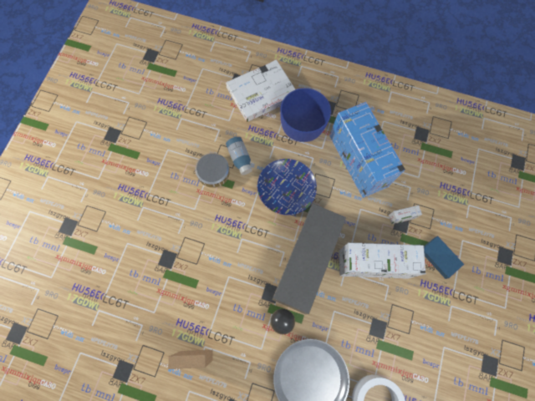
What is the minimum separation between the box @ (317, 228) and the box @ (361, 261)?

approx. 2.2 centimeters

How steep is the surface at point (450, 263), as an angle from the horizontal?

approx. 0 degrees

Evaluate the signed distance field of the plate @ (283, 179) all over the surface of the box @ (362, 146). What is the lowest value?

approx. 9.3 centimeters

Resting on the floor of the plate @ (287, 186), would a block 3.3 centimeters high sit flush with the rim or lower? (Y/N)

N

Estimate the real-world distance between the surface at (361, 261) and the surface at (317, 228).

approx. 12.2 centimeters

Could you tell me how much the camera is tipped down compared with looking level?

approx. 73 degrees

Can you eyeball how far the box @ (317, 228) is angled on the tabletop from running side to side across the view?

approx. 67 degrees

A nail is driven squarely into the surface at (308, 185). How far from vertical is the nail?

approx. 26 degrees

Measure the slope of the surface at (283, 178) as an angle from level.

approx. 0 degrees

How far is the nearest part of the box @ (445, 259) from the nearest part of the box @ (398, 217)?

approx. 6.4 centimeters

